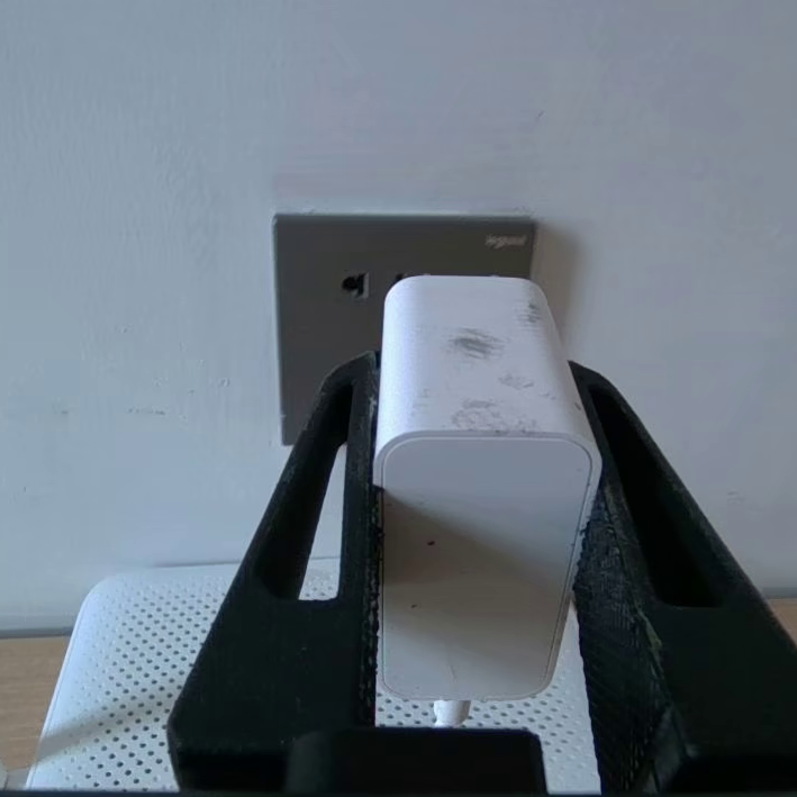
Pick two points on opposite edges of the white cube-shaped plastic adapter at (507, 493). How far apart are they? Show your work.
Actual size ≈ 3.0 cm
Opposite edges: (381, 491), (594, 495)
Apparent size = √((594 - 381)² + (495 - 491)²) = 213 px
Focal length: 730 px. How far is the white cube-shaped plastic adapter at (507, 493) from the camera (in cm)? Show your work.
Depth = focal length · actual size / apparent size = 730 · 3.0 / 213 = 10.3 cm
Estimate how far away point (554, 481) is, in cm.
10.1
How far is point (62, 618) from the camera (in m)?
0.326
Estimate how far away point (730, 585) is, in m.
0.085
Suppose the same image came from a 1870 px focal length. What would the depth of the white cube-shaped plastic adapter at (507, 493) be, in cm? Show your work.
Depth = focal length · actual size / apparent size = 1870 · 3.0 / 213 = 26.3 cm
